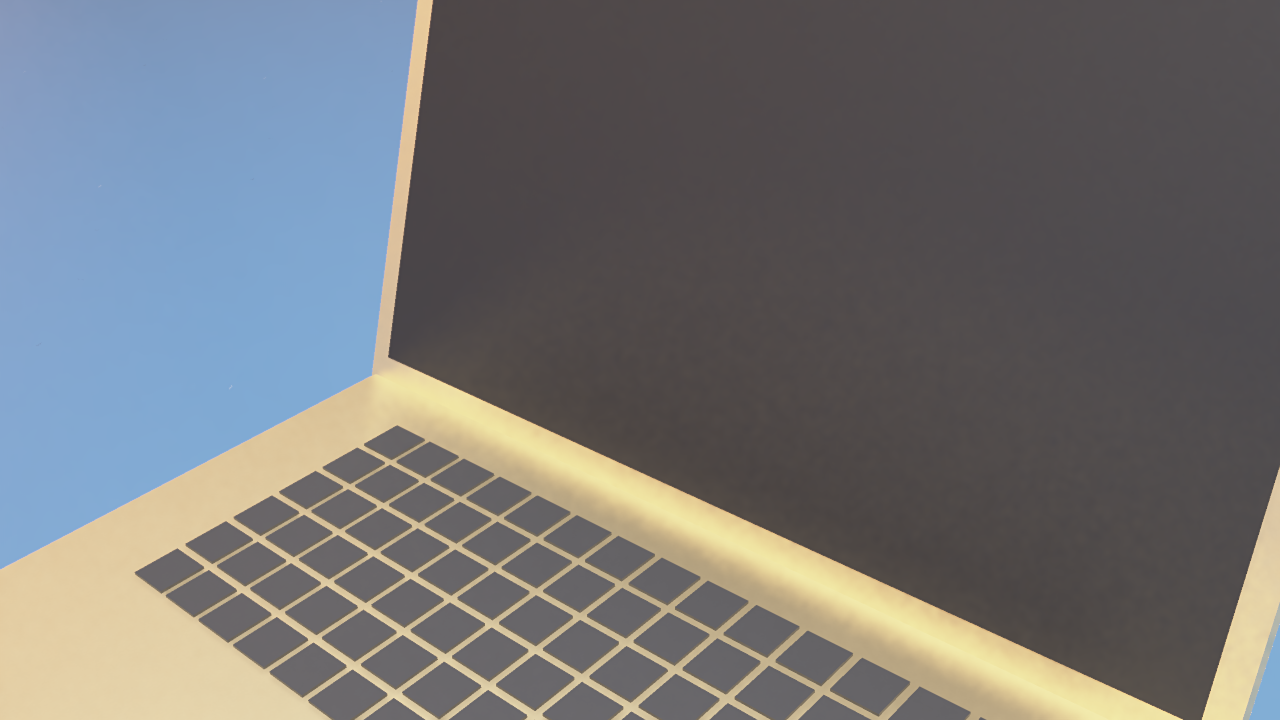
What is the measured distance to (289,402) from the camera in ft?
1.830

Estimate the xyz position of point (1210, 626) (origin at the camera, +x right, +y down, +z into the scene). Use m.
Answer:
(0.145, 0.068, 0.342)

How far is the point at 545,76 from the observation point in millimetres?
474

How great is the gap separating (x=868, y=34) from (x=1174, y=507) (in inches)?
6.15

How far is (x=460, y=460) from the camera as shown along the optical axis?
491 mm

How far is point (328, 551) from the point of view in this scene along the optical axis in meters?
0.446

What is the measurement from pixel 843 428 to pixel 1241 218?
128mm

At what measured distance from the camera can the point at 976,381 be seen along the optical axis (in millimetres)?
378

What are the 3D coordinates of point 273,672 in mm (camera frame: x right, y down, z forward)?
(-108, 92, 397)

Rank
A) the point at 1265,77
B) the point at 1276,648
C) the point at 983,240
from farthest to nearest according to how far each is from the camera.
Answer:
the point at 1276,648 → the point at 983,240 → the point at 1265,77

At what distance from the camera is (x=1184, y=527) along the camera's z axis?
1.130 ft

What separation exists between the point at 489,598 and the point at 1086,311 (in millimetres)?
197

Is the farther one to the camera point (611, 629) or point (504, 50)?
point (504, 50)

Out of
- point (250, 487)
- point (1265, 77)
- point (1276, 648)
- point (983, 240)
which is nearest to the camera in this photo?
point (1265, 77)

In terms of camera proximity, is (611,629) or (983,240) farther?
(611,629)

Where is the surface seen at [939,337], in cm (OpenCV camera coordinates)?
(8.5, -0.6, 38.4)

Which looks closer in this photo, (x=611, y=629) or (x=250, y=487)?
(x=611, y=629)

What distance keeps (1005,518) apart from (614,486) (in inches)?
5.73

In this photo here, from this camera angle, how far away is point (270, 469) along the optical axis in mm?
493

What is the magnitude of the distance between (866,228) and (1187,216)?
0.092m

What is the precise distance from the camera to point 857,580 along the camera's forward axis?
41.0 centimetres

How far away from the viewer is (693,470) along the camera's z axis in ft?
1.465

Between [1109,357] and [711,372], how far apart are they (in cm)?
13.1
